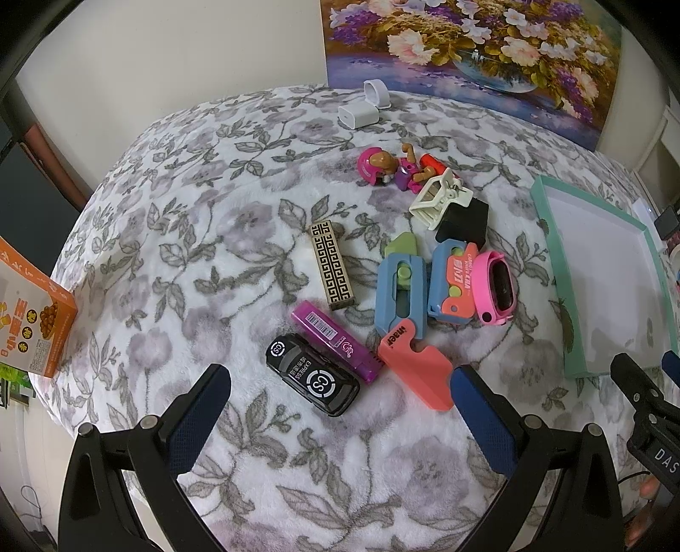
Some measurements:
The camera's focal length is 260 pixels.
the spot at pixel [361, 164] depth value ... 24 cm
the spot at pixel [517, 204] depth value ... 24 cm
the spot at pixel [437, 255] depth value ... 20 cm
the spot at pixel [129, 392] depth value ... 19 cm
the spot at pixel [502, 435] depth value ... 6 cm
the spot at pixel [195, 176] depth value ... 30 cm
